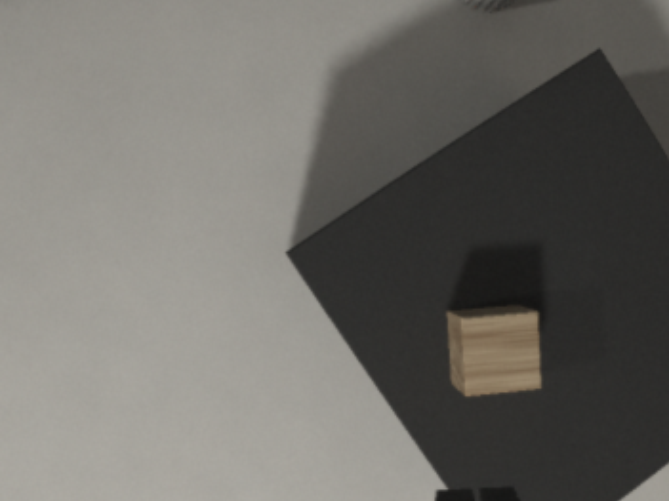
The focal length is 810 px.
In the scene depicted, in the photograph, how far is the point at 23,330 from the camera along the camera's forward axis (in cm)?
29.6

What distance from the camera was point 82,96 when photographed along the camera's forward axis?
11.67 inches

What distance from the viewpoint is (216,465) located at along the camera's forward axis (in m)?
0.300

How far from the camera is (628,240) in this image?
225 millimetres

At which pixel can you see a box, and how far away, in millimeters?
(593,277), 224 millimeters

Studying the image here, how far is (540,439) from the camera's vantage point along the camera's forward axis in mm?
224

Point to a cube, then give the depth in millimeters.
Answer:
(494, 349), 203 millimeters

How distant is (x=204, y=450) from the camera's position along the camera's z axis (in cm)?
30.0

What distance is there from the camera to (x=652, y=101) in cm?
30.6
